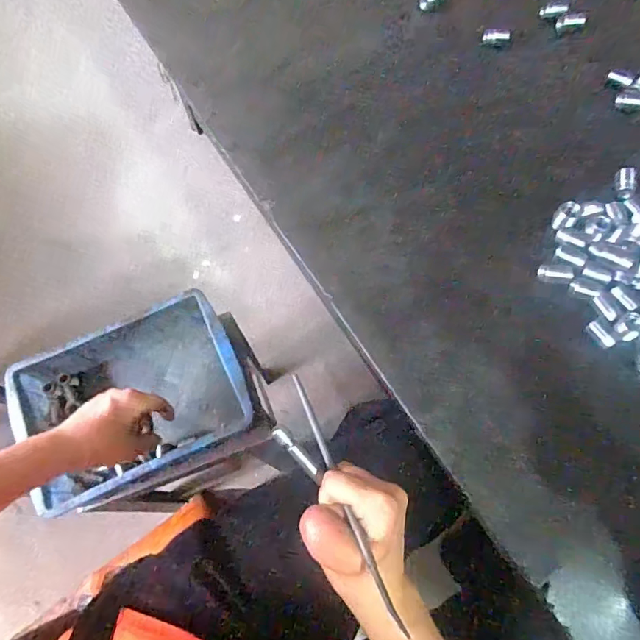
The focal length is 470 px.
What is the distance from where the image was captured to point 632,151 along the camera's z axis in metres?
0.445

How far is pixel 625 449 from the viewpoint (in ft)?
1.146

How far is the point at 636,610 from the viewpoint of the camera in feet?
1.054

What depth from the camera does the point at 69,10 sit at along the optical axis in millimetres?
1579

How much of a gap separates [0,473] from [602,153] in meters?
0.596

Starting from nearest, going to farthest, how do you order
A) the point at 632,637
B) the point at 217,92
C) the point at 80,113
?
the point at 632,637, the point at 217,92, the point at 80,113

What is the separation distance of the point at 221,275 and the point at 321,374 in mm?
326

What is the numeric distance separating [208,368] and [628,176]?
497 mm

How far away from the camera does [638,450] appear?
34.9 cm

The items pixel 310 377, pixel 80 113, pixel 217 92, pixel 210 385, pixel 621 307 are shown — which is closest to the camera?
pixel 621 307

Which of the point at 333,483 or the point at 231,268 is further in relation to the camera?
the point at 231,268

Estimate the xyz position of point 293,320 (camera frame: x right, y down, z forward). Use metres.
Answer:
(-0.056, 0.001, 1.013)

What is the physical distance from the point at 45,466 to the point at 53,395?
0.195m

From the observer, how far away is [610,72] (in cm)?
48.1

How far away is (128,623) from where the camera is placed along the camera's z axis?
39.1cm

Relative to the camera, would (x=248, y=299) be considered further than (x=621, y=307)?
Yes

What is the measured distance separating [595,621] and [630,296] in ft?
0.795

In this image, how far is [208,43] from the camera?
1.762ft

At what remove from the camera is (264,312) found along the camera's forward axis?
102.7 cm

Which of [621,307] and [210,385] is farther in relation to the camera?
[210,385]

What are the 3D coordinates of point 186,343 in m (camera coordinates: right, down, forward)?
(-0.172, 0.030, 0.606)

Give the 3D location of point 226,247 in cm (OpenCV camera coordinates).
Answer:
(-21.6, -16.8, 109.2)

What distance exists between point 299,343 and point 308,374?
0.071 metres
